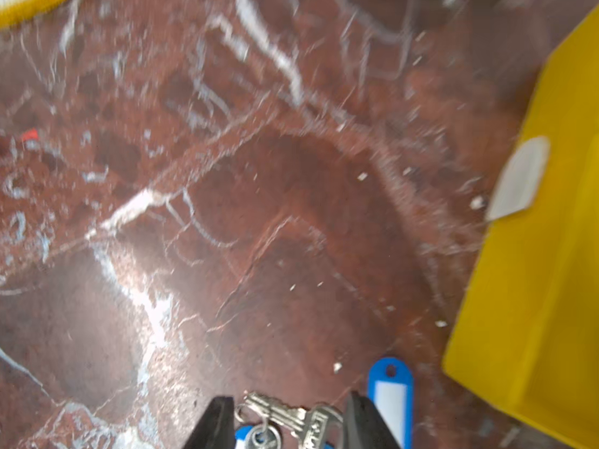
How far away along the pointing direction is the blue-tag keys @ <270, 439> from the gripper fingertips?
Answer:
around 5.4 cm
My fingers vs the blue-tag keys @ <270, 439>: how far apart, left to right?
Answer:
left 1.0 cm
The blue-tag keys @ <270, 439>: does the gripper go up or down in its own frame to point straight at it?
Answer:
down
